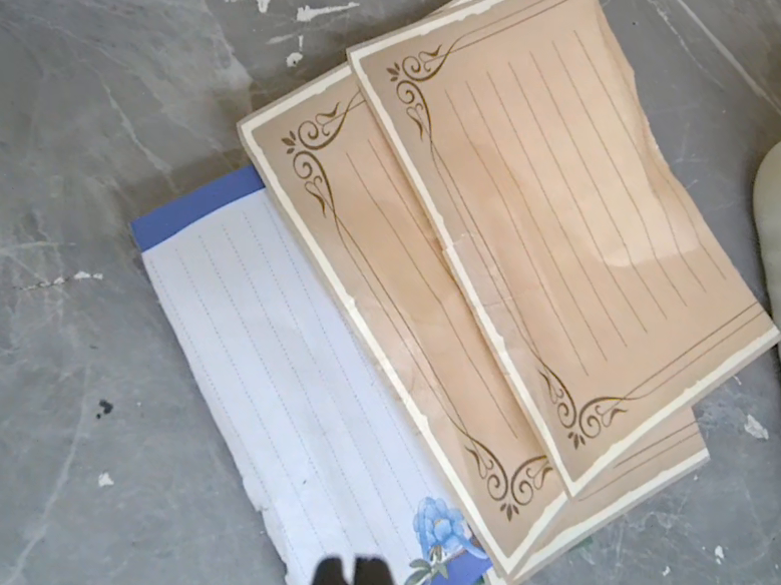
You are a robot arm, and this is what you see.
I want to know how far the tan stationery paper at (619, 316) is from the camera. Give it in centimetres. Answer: 28.5 cm.
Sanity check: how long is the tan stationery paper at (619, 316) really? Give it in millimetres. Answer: 183 mm.
